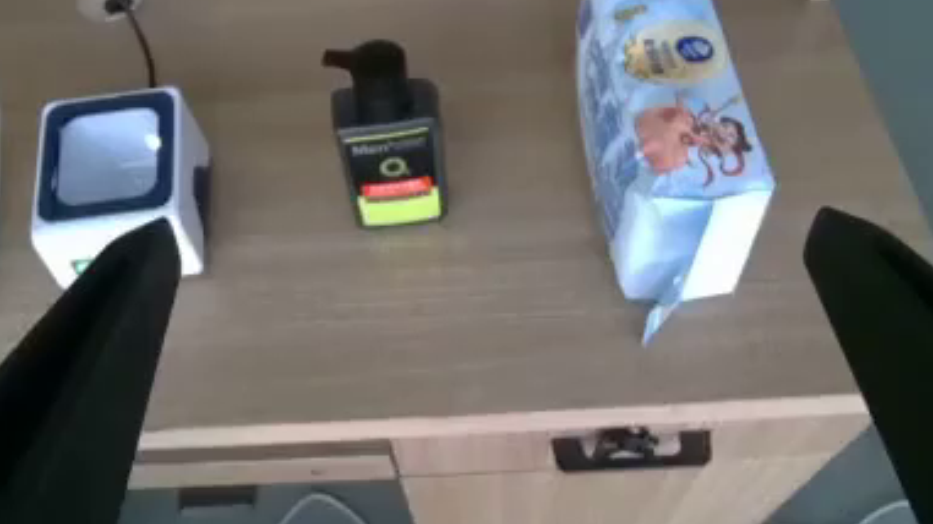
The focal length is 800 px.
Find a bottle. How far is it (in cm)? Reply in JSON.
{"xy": [388, 108], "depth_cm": 45.0}
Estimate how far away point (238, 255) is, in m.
0.54
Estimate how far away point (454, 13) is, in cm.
65.7
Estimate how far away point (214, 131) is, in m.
0.60
